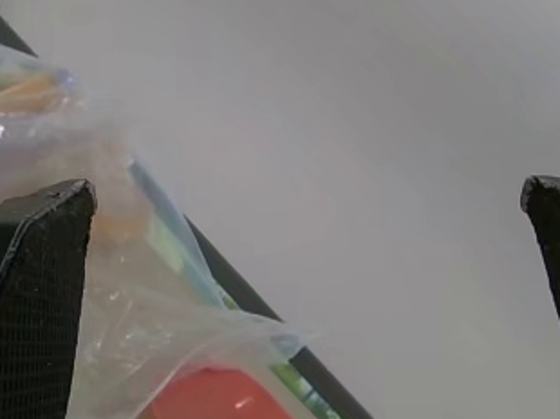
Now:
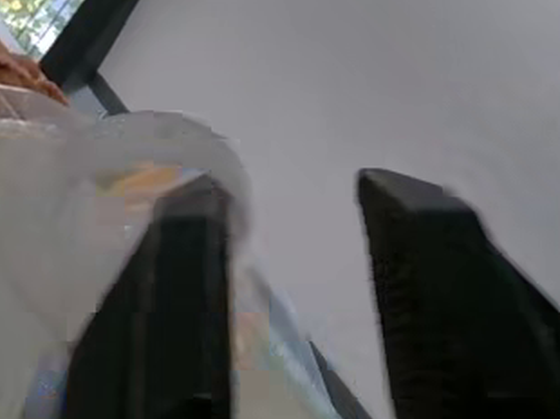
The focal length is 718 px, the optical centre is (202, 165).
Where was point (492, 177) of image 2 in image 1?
[363, 73]
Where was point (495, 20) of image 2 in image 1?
out of view
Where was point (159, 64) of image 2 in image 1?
out of view
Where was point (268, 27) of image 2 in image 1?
out of view
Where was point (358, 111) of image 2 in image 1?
[238, 18]
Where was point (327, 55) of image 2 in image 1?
out of view
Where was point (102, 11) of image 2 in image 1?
out of view
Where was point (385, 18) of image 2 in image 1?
out of view
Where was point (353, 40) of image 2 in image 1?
out of view
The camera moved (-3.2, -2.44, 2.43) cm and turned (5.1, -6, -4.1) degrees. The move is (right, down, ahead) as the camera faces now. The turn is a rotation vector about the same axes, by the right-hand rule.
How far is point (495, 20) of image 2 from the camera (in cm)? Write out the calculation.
Match in image 1: out of view, so can't triangulate
Depth ≈ 64.5 cm
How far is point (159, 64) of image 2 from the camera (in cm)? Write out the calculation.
Match in image 1: out of view, so can't triangulate
Depth ≈ 83.9 cm
